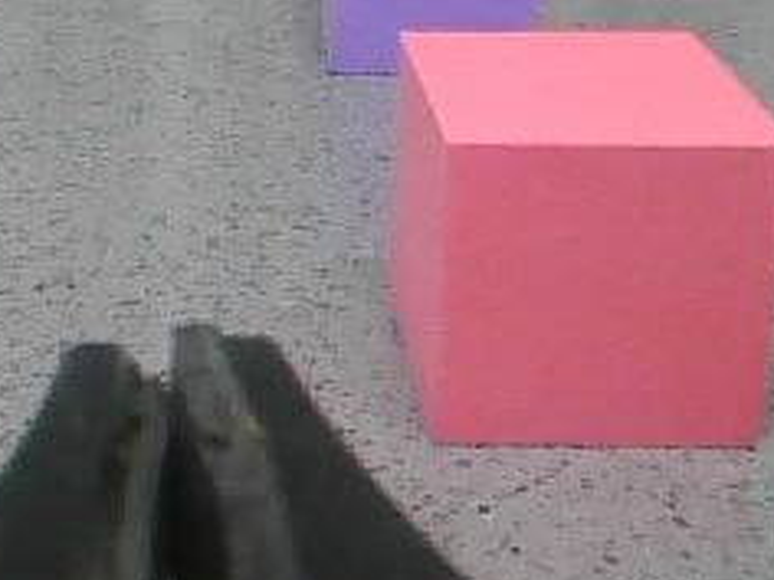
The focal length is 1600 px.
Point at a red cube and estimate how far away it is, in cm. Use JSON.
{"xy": [595, 185], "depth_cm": 27.8}
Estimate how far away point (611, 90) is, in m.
0.300
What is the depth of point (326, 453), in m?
0.099
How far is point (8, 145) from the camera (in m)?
0.433
